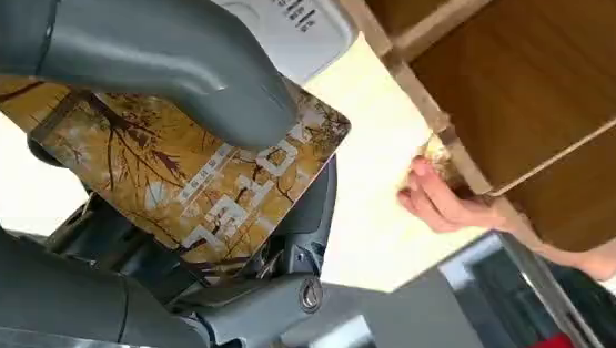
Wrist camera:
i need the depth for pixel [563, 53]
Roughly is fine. Around 14 centimeters.
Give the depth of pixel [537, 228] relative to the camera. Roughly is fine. Around 15 centimeters.
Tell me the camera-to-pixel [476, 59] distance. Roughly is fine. Pixel [476, 59] sits about 15 centimeters away.
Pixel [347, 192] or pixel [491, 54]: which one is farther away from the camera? Pixel [347, 192], it's more distant.
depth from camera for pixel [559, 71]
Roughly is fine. Its depth is about 13 centimeters.
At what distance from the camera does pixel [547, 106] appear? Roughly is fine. It's 13 centimeters away.
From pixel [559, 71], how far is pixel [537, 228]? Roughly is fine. 5 centimeters or so.
